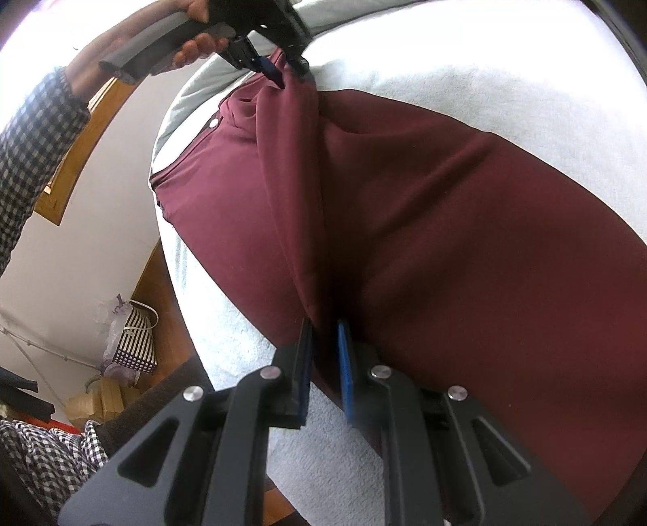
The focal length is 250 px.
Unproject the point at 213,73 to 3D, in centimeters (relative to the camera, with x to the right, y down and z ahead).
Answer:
(-31.7, -54.9, 49.0)

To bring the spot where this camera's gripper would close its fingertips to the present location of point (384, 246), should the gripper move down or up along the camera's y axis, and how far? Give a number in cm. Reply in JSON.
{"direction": "up", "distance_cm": 4.9}

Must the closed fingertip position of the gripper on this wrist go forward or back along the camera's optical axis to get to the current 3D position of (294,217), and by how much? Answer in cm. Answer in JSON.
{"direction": "forward", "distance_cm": 3.7}

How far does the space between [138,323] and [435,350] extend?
4.949 feet

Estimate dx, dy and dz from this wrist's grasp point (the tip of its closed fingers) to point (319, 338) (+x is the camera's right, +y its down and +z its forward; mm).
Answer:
(-5, 2, 4)

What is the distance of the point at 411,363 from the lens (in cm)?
11.9

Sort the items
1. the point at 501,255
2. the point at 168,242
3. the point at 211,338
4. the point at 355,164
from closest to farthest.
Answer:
the point at 501,255 < the point at 355,164 < the point at 211,338 < the point at 168,242

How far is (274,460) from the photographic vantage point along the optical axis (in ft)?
0.449

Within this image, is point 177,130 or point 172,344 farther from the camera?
point 172,344

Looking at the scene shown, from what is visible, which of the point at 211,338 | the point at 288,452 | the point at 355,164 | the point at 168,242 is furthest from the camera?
the point at 168,242

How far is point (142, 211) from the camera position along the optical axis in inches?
41.75

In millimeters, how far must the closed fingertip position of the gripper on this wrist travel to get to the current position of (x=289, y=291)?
47

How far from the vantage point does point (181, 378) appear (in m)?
0.248

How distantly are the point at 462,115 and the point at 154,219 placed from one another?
1.457 metres

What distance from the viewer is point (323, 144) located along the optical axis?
185 mm

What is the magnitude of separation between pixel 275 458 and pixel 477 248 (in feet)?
0.620

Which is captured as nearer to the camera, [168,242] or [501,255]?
[501,255]

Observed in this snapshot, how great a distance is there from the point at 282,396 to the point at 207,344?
17.5cm

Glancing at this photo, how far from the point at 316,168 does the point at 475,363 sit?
0.168 metres

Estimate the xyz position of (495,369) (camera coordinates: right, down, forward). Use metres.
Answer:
(0.087, 0.052, 0.098)

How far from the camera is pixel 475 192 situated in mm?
126

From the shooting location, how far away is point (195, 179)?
0.980 ft

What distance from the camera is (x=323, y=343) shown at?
0.132 meters

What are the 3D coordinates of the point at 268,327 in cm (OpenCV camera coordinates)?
(-3.9, 4.0, 16.4)

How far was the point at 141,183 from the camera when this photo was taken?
98.2cm

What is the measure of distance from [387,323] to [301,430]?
8.8 cm
